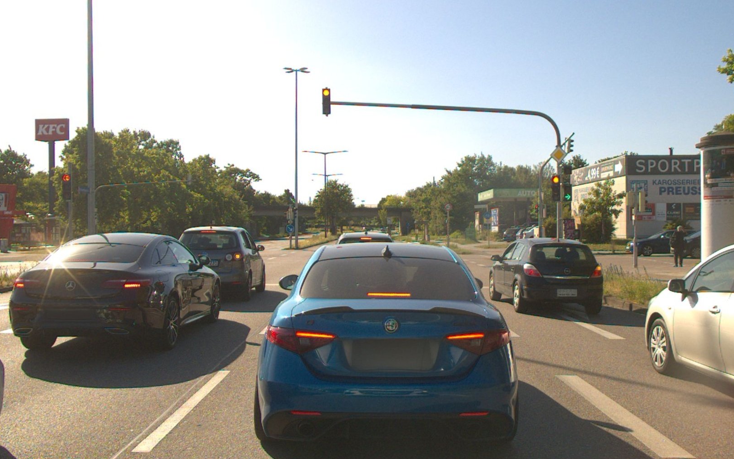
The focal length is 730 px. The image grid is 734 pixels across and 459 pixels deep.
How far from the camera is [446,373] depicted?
4.59 m

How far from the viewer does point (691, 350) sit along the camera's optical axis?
766 centimetres

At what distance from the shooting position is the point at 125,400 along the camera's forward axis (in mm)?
6786

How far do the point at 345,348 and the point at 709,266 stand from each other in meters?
4.86

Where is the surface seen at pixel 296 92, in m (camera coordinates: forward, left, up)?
(61.51, 5.84, 10.88)

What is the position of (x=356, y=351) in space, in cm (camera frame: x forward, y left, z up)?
(434, 6, -69)

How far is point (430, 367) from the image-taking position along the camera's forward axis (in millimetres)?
4582

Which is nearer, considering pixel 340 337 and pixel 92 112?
pixel 340 337

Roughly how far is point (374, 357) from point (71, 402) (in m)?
3.48

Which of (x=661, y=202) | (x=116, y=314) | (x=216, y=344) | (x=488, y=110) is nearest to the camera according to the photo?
(x=116, y=314)

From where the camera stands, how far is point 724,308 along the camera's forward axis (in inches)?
271

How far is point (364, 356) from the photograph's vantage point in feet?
14.9

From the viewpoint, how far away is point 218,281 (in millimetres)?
12592

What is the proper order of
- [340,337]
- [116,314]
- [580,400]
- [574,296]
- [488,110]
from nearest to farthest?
[340,337] → [580,400] → [116,314] → [574,296] → [488,110]

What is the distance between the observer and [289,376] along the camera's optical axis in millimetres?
4556

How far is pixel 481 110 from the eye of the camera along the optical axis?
973 inches

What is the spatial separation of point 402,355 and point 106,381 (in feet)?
13.9

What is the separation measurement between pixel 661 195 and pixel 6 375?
55736 mm

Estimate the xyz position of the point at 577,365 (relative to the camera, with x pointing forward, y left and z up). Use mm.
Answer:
(8660, -2507, -1544)

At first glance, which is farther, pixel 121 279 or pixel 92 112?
pixel 92 112

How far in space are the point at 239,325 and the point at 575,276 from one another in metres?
6.46

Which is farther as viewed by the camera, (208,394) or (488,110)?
(488,110)

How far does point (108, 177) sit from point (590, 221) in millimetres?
44861
